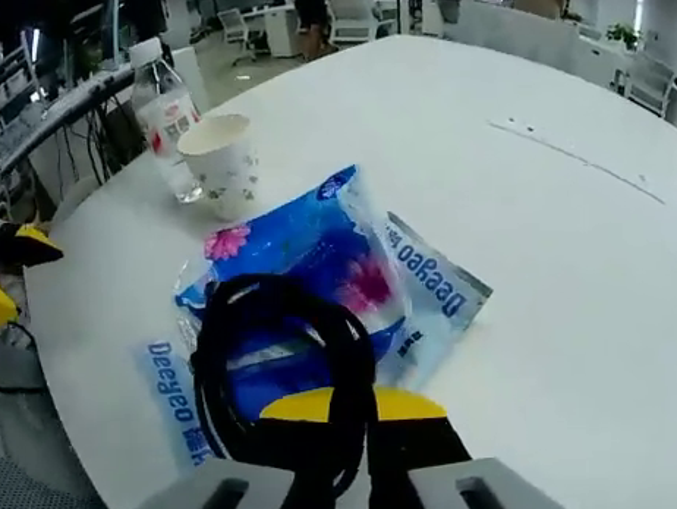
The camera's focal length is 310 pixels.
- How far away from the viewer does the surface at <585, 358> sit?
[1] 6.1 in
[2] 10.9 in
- [1]
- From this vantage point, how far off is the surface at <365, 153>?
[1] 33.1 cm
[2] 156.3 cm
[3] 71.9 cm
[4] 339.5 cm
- [1]
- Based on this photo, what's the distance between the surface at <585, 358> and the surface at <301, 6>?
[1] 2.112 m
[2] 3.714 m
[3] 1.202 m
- [2]
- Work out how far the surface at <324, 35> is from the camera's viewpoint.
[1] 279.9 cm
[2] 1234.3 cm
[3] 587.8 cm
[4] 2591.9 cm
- [1]
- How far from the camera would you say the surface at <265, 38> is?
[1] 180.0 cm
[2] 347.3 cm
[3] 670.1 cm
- [2]
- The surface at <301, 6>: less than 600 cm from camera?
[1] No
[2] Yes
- [2]
